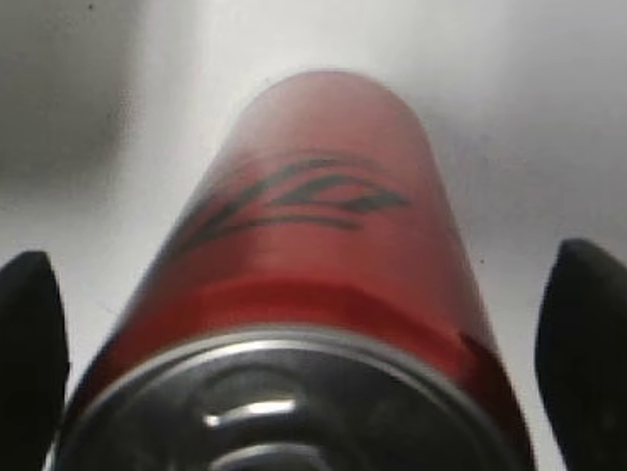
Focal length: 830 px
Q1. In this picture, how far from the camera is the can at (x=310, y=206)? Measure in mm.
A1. Roughly 115 mm.

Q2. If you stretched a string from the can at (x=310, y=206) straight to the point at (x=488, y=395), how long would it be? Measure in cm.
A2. Roughly 3.6 cm.

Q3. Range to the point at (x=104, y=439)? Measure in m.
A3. Roughly 0.092 m.

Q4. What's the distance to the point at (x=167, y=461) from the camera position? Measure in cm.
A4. Roughly 9.2 cm.

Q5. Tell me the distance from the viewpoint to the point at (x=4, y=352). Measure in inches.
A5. Roughly 3.9 in.

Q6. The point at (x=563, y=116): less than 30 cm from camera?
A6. Yep.

